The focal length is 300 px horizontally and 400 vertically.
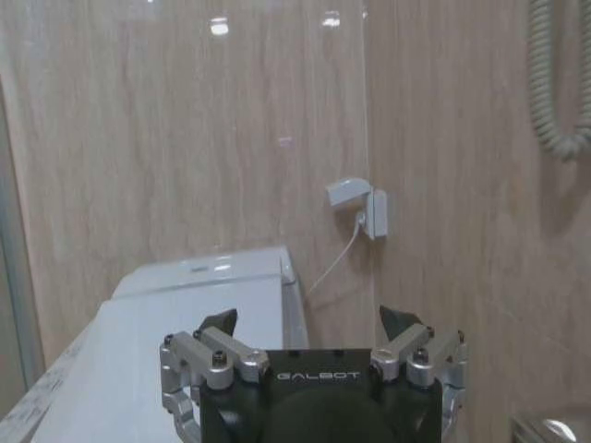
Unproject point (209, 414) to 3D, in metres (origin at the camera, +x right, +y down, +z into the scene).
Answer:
(-0.034, 0.054, 0.114)

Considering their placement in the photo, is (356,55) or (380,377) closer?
(380,377)

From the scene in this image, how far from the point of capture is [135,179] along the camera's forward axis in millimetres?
880

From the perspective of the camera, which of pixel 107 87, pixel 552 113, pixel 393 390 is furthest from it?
pixel 107 87

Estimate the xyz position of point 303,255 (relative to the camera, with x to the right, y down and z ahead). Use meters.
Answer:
(0.015, 0.065, 0.902)

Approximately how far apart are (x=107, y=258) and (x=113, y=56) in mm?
448

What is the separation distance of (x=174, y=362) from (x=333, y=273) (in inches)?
31.39

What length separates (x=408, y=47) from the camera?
617 mm

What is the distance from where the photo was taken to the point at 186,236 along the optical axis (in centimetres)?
89.2

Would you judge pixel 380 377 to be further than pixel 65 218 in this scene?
No

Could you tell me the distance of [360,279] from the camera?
3.064 feet

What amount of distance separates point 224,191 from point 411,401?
0.827m

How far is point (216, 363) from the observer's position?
0.403ft

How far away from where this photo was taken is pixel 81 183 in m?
0.874

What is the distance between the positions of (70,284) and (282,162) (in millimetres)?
701

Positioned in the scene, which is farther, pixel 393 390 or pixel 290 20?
pixel 290 20

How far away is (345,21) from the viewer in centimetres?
88.1

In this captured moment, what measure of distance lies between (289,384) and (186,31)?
946 mm

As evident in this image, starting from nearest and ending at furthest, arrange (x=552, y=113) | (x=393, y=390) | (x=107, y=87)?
1. (x=393, y=390)
2. (x=552, y=113)
3. (x=107, y=87)

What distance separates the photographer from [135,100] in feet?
2.875

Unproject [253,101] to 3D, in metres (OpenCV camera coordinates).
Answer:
(-0.133, -0.276, 0.883)

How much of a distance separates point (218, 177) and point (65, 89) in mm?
484

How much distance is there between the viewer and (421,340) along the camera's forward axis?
0.471 ft
